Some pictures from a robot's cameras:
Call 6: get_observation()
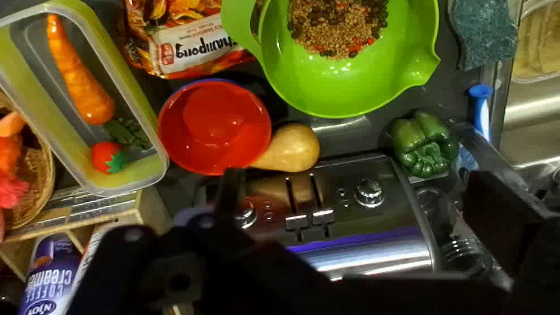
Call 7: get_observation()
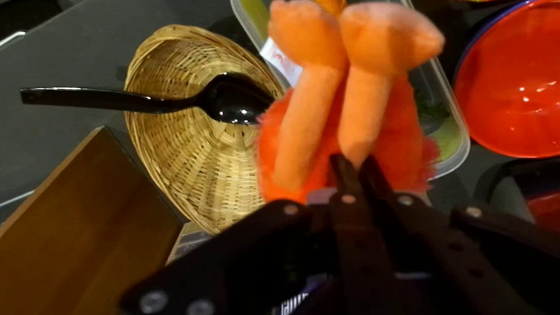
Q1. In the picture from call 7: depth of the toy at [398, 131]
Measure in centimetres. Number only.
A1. 16.4

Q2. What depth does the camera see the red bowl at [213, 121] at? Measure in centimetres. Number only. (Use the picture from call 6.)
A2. 54.7

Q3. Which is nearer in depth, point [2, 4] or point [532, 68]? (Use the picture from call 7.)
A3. point [532, 68]

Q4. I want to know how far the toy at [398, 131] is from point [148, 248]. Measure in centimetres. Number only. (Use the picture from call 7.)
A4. 38.6

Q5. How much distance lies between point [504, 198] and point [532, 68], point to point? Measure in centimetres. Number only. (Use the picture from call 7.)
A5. 11.8

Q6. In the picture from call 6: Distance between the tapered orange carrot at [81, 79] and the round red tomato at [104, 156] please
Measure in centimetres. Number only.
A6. 10.7

